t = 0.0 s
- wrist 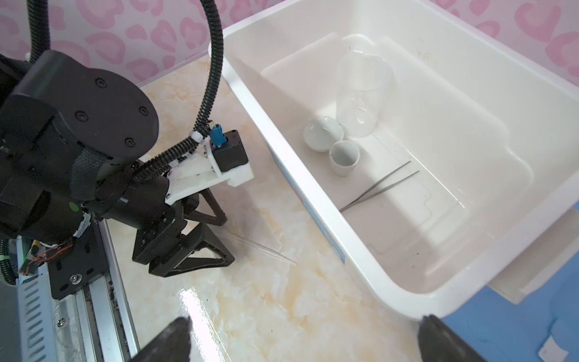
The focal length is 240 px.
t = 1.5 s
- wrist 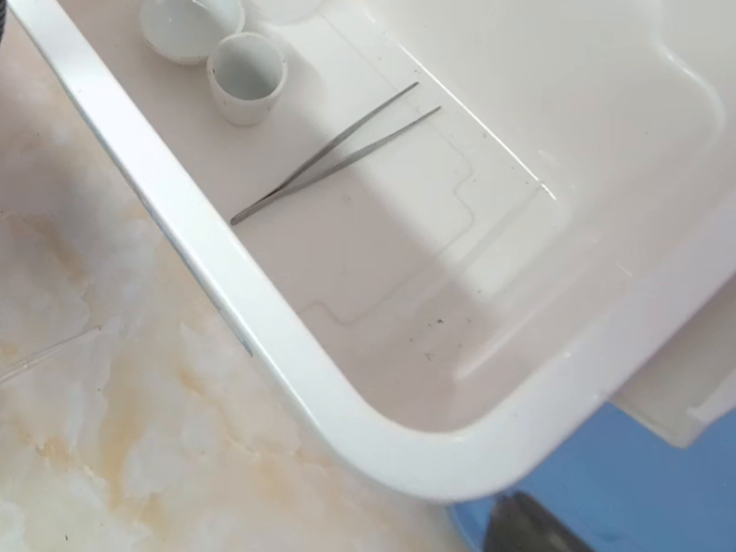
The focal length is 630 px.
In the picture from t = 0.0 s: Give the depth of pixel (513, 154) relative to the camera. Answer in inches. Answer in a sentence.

The camera is 9.5 inches from pixel (513, 154).

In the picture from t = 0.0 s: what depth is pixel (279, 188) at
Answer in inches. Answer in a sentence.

Its depth is about 15.0 inches.

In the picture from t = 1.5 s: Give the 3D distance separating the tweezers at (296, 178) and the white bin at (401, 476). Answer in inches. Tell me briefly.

approx 8.9 inches

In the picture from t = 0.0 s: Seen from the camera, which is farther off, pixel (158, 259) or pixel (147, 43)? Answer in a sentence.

I'd go with pixel (147, 43).

